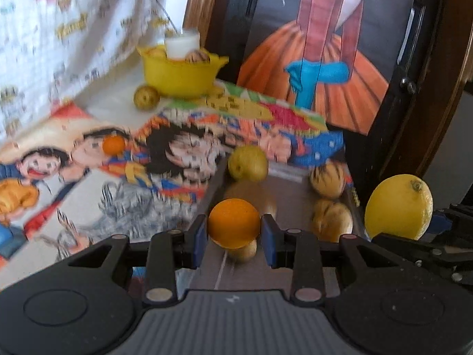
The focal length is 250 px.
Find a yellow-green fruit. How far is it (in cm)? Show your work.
Position in the image: (248, 163)
Opposite edges: (228, 163), (268, 163)
Size in pixels = 268 - 228 = 40 px
Actual size: about 5.1 cm
Depth = focal length * actual size / size in pixels = 250 * 5.1 / 40 = 31.9 cm
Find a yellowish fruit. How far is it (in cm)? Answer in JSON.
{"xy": [146, 98], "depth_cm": 44.7}
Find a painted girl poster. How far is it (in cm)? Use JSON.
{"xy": [335, 41], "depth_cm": 80.7}
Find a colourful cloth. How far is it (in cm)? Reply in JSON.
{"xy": [95, 178], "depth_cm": 26.6}
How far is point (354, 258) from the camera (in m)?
0.075
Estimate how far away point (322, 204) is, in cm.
29.3
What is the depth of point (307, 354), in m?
0.039
